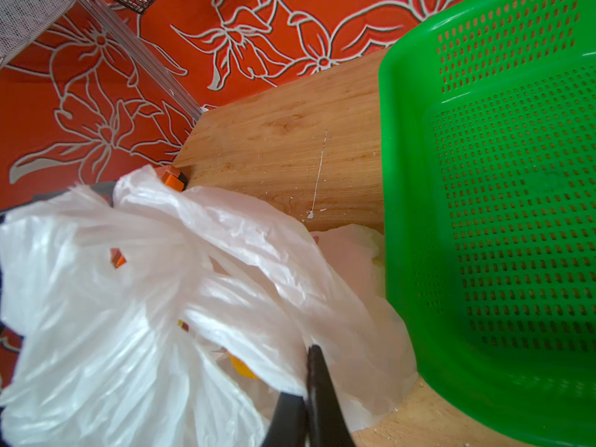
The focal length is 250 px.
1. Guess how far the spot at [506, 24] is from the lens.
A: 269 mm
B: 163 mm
A
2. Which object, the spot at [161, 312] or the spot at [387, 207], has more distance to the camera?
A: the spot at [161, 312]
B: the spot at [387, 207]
B
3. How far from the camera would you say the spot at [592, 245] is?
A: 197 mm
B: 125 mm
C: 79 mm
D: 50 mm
A
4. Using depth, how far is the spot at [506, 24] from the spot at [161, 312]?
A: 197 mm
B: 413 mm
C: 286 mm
B
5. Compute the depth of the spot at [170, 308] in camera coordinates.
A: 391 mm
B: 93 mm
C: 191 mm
B
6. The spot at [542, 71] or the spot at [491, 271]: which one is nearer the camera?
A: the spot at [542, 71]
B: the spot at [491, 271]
B
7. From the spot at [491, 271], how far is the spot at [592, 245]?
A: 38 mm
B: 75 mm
B
